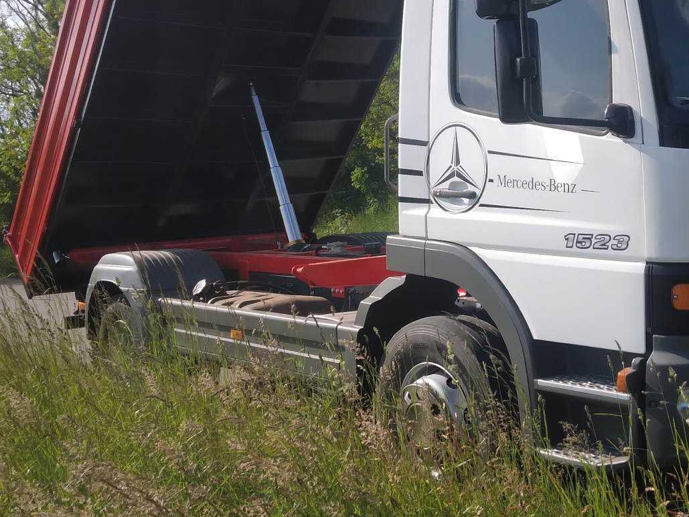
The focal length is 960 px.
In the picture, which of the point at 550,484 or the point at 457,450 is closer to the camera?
the point at 550,484

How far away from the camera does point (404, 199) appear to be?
463 centimetres

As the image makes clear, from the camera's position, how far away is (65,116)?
21.9 ft

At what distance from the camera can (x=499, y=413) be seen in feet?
12.3

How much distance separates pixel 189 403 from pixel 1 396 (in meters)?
0.96

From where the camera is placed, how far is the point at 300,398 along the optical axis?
4.30 metres

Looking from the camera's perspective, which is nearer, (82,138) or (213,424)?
(213,424)

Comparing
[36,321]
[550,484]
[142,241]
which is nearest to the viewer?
[550,484]

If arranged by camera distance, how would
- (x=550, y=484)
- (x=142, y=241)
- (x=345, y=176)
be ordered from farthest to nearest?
1. (x=345, y=176)
2. (x=142, y=241)
3. (x=550, y=484)

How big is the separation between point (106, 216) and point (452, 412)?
13.5 ft

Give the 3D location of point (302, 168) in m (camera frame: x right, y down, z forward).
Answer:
(-0.33, -0.72, 7.71)

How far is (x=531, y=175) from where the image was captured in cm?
391

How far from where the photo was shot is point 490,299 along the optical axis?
158 inches

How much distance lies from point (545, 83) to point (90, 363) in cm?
304

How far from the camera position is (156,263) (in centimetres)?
658

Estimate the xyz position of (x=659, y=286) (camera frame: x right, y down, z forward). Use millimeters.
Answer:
(1129, 103, 3405)

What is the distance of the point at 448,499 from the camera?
3017mm

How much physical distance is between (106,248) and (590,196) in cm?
477

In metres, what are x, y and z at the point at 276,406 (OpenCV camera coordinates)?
(-0.27, 0.59, 3.97)

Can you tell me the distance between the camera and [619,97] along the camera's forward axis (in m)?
3.55

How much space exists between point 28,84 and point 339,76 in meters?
18.5

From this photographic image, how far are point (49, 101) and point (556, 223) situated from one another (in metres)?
4.50

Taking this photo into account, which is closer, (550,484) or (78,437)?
(550,484)
